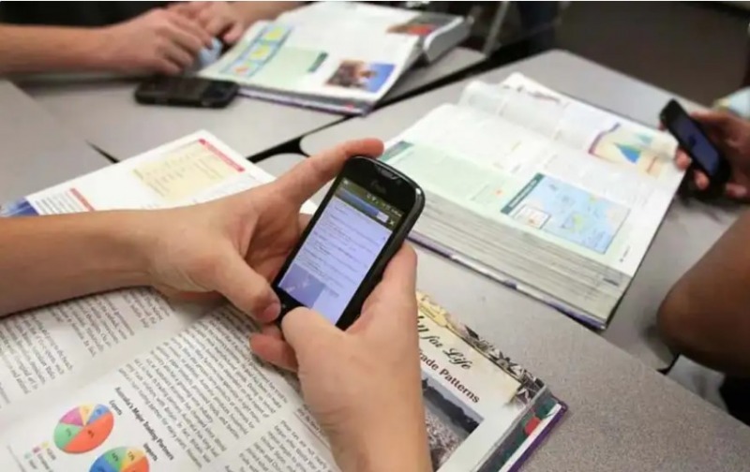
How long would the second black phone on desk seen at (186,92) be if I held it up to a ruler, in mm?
99 mm
